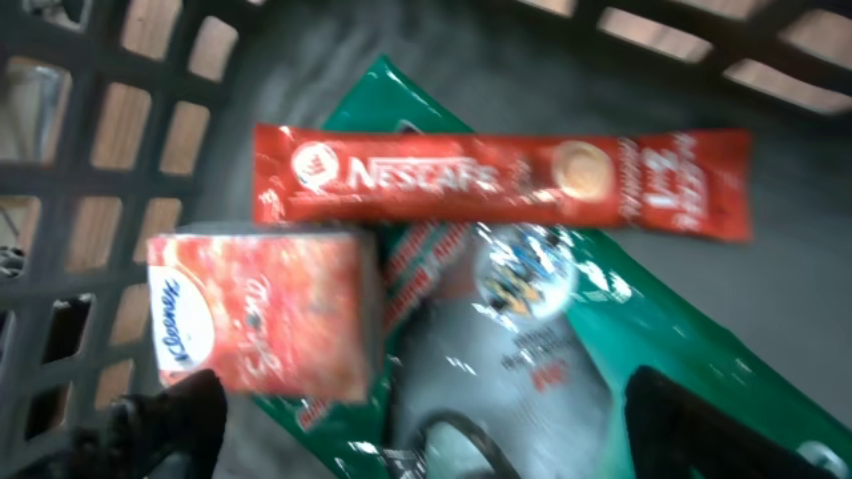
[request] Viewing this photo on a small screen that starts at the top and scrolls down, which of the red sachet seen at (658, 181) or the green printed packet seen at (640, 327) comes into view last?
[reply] the green printed packet
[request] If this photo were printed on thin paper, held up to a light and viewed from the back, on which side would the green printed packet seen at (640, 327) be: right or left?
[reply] left
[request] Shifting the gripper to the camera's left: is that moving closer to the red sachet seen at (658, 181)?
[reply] no
